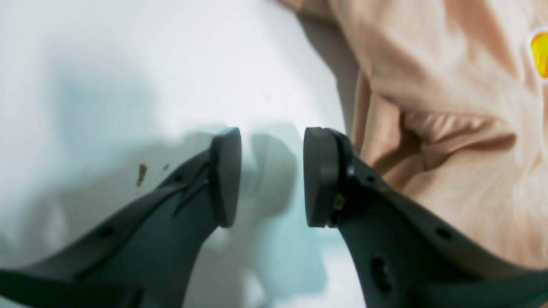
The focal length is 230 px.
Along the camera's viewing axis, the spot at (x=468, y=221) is 10.3 centimeters out.
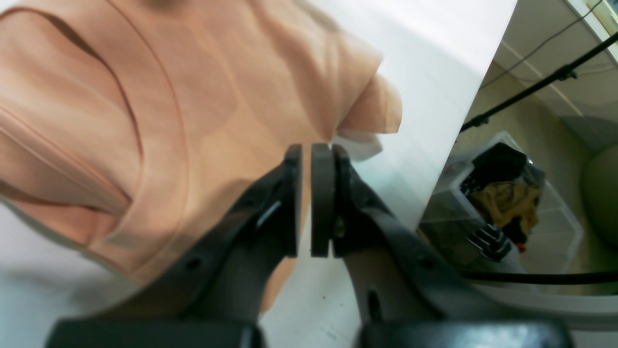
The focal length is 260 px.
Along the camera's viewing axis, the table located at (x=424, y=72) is 24.7 centimeters out.
